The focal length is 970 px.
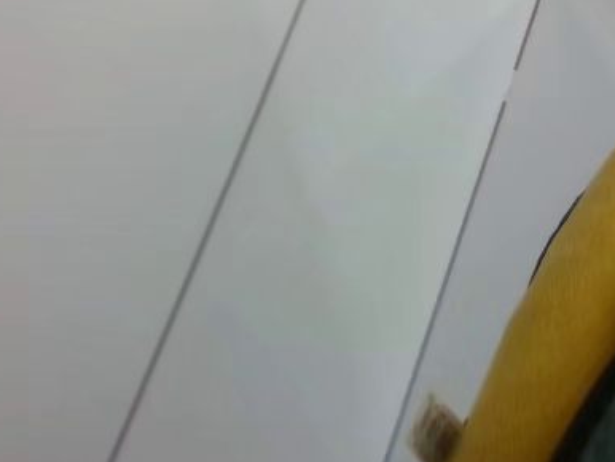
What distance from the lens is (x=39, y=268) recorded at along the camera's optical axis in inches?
23.52

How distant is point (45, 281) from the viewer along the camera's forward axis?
0.602 meters

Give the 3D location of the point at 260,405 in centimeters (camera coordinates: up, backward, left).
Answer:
(-14.6, -80.3, 3.9)

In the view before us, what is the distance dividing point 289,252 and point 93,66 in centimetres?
26.0

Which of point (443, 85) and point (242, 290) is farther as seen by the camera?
point (443, 85)

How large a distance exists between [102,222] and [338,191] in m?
0.287

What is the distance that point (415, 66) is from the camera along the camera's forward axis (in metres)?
0.972

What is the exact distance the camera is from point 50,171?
599 mm

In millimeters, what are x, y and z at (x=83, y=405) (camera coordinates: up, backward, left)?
(-115, -637, 147)

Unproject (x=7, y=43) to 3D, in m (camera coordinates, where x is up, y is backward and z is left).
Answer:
(0.106, -0.567, 0.171)

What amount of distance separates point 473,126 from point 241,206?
43.2 centimetres

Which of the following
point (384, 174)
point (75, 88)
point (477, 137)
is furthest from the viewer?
point (477, 137)

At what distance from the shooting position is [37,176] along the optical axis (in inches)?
23.27

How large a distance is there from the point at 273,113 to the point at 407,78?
0.730 feet

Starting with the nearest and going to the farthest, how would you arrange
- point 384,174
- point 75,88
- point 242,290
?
point 75,88
point 242,290
point 384,174

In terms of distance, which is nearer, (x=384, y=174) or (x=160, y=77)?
(x=160, y=77)

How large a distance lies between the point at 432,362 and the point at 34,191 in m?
0.566

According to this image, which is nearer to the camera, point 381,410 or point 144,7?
point 144,7

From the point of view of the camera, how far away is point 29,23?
1.897 ft

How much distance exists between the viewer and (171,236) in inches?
27.31

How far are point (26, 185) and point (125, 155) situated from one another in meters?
0.083

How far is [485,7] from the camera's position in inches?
43.20

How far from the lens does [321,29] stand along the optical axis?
82.8 centimetres
